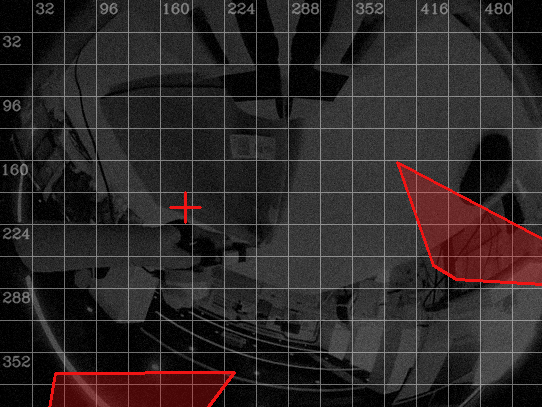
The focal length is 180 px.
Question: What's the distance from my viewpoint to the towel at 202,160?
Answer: 0.24 m

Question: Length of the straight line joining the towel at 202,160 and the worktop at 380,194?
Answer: 0.25 m

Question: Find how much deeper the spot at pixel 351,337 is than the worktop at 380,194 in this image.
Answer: 3.81 m

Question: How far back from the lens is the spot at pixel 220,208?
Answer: 0.34 m

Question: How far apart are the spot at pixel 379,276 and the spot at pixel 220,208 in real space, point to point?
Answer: 3.14 m

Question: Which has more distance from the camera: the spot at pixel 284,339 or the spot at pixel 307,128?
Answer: The spot at pixel 284,339

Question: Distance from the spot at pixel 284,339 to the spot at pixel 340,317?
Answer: 4.40 m

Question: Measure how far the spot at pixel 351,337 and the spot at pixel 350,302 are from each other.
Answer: 3.99 m

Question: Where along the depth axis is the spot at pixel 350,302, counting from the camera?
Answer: 1.80 m

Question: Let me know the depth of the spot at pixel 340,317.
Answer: 1.97 m

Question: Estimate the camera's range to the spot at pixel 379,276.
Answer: 2.50 m

